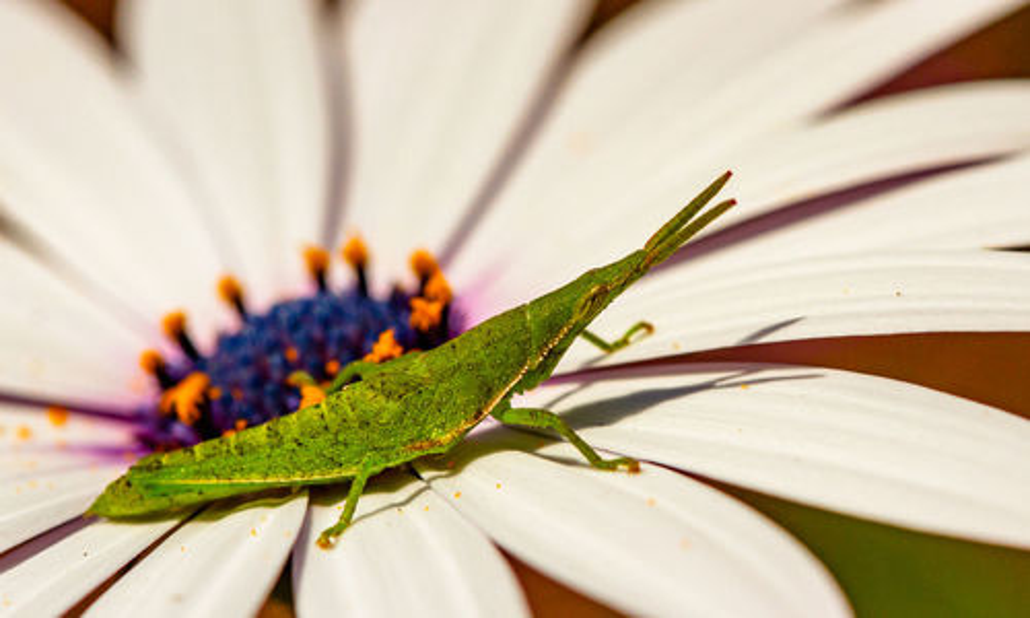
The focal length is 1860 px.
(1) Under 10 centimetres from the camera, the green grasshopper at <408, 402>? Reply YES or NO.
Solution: YES
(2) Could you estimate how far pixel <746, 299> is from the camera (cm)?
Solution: It's 6.7 centimetres away.
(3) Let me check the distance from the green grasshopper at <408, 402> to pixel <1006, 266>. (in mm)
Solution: Somewhere around 20 millimetres.
